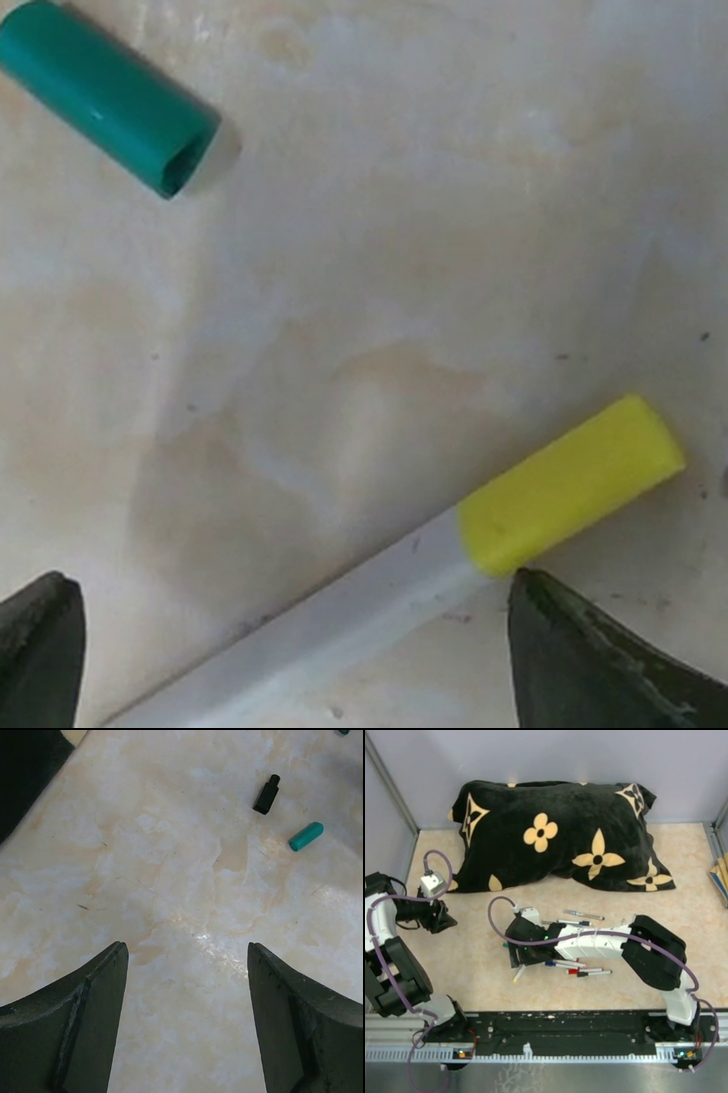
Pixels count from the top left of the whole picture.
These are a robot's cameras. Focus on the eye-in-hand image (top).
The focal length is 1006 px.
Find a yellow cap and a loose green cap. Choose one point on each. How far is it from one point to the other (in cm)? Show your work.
Yellow cap: pixel (573, 486), depth ≈ 13.7 cm
Loose green cap: pixel (105, 98), depth ≈ 13.4 cm
Offset in the image plane ≈ 8.2 cm
Depth offset = 13.7 - 13.4 = 0.3 cm
Total distance = sqrt(offset in the image plane^2 + depth offset^2) = sqrt(8.2^2 + 0.3^2) = 8.2 cm
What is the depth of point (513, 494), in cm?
14.1
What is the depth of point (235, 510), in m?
0.161
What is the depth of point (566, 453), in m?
0.138
